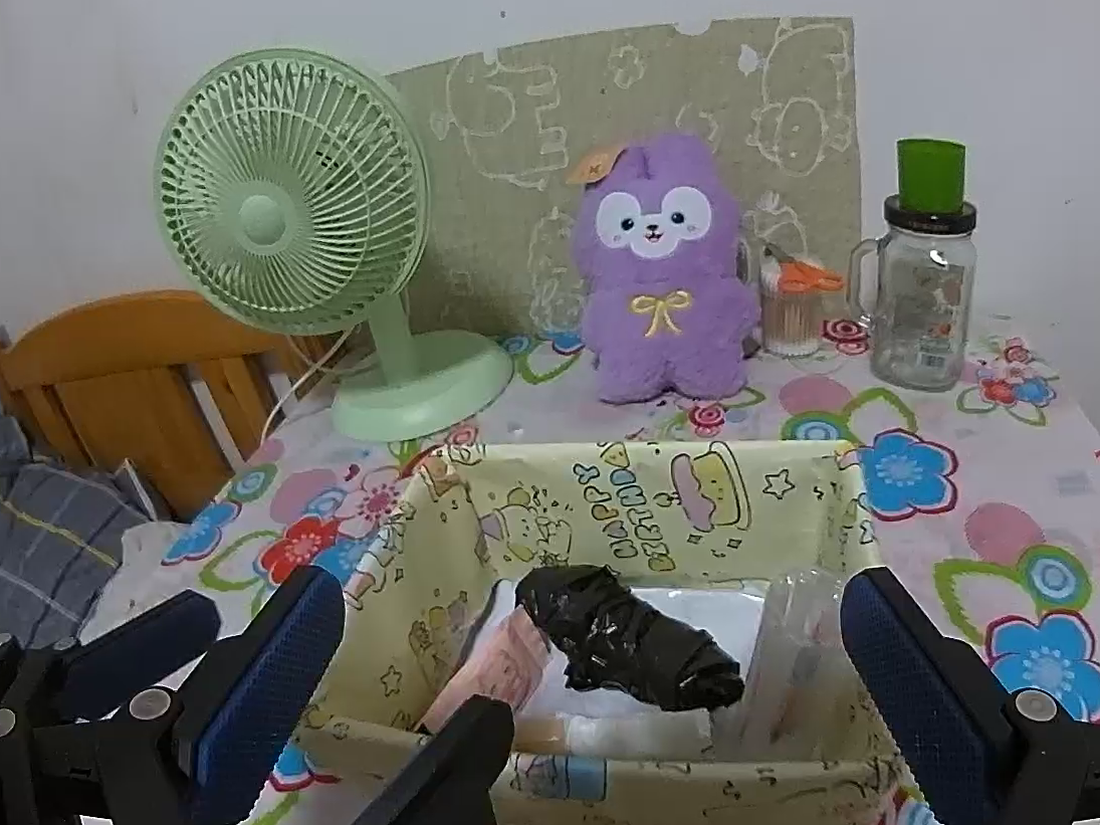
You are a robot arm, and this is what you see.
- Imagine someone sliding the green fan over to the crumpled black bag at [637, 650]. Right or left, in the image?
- Right
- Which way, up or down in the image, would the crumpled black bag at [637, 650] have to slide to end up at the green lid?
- Up
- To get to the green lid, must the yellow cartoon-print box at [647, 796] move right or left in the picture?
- Right
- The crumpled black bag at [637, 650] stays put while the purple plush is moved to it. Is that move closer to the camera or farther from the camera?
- Closer
